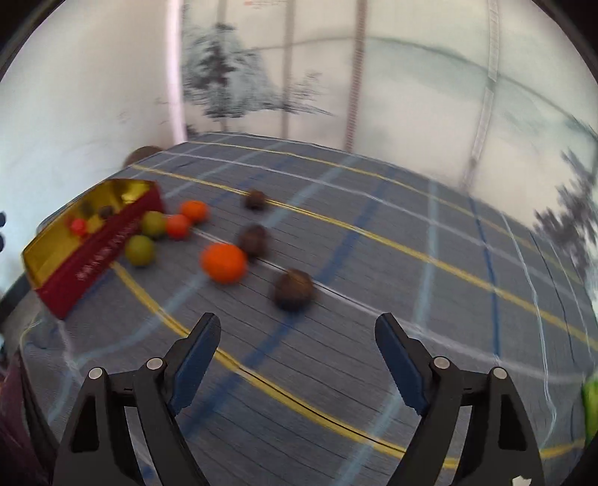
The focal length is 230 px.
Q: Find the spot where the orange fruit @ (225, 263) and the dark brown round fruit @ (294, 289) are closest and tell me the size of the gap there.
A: 0.034 m
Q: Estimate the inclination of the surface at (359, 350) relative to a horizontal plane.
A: 0 degrees
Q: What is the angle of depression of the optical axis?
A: 39 degrees
